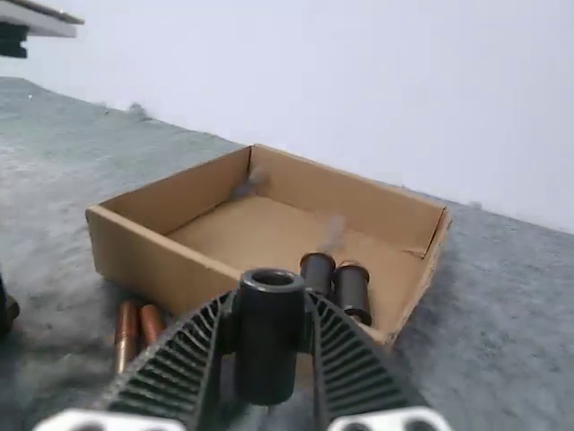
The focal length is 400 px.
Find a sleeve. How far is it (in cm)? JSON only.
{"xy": [270, 333], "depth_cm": 10.9}
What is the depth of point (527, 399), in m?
0.181
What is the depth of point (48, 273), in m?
0.216
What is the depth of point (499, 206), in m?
0.382
